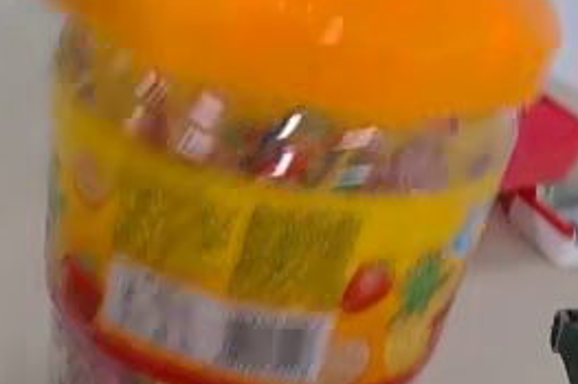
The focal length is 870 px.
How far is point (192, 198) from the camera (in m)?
0.226
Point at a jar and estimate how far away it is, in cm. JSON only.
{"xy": [304, 51], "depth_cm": 20.1}
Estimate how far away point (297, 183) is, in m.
0.220
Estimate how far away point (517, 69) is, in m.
0.223
